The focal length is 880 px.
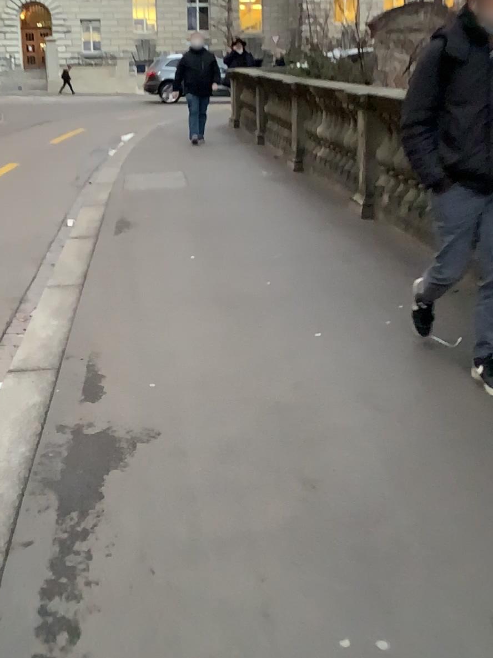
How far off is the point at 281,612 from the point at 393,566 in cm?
38

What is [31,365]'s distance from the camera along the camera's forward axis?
14.1ft

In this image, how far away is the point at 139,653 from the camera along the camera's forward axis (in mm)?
2245

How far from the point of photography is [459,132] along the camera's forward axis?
139 inches

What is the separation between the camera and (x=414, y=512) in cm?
284

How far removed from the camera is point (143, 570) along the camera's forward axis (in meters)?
2.58

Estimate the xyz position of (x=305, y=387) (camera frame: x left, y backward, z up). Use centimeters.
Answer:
(-26, -386, -25)

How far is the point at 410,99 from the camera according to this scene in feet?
11.9

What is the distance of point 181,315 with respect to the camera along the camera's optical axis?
15.9ft

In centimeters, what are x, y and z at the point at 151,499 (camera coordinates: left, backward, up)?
(31, -297, -56)

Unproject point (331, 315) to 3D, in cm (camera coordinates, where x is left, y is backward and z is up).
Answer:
(-45, -476, 7)

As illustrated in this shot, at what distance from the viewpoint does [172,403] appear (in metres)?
3.74

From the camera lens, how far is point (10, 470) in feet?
10.6

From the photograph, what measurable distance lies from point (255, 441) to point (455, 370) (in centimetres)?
110
